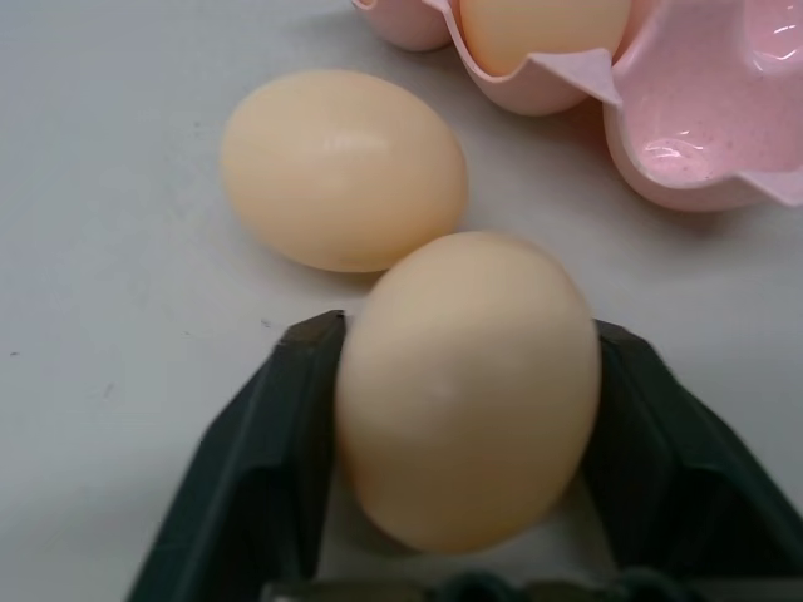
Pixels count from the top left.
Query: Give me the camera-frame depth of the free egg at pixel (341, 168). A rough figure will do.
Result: Around 3 in.
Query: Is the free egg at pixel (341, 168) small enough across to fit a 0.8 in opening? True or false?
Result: false
